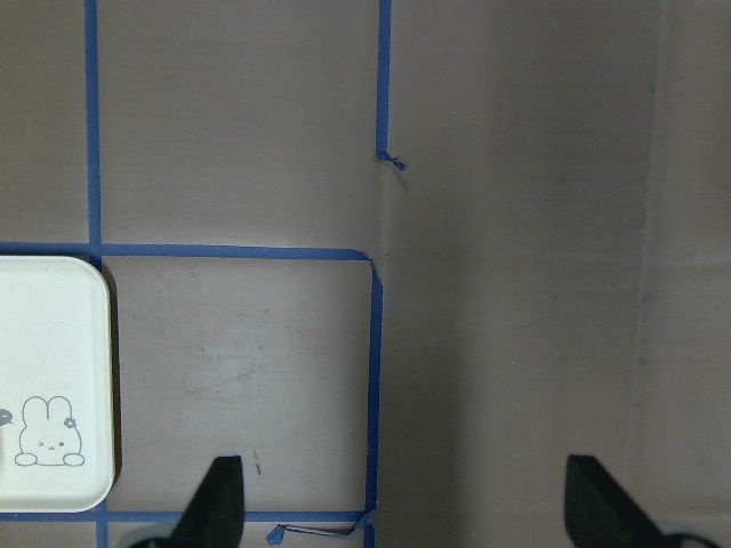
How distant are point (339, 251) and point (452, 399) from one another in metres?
0.167

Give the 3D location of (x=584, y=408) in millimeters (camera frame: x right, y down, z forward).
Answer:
(196, 124, 484)

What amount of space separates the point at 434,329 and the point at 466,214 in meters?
0.105

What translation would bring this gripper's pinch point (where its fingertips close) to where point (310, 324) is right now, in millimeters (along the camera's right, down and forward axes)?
(-64, -14, 300)

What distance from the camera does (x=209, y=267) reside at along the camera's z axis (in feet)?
1.478

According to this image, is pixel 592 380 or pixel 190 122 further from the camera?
pixel 592 380

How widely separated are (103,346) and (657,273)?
0.490m

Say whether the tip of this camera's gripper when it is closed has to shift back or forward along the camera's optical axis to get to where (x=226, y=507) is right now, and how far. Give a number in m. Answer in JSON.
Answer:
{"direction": "back", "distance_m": 0.033}

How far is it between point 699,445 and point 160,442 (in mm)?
495

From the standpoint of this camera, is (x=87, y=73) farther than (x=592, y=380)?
No

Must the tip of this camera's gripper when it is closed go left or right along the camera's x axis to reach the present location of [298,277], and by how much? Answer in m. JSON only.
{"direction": "left", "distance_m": 0.074}

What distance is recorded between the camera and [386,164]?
450 millimetres

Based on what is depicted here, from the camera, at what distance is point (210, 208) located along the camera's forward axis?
446 millimetres

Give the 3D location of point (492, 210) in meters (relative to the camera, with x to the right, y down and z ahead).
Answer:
(0.107, -0.055, 0.460)

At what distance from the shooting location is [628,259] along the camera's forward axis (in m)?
0.471

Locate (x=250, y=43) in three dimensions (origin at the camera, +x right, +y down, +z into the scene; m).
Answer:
(-0.098, -0.189, 0.434)

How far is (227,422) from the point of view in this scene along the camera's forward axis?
465 millimetres

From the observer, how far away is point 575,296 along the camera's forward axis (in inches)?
18.59

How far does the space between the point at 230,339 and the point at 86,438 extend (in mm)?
153

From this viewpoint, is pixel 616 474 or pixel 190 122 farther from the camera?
pixel 616 474

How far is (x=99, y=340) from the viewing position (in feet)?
1.474

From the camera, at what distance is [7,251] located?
1.443ft

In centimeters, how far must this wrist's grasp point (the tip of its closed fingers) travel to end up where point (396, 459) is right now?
33.6

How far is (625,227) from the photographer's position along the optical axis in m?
0.468

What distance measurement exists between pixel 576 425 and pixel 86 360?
438 millimetres
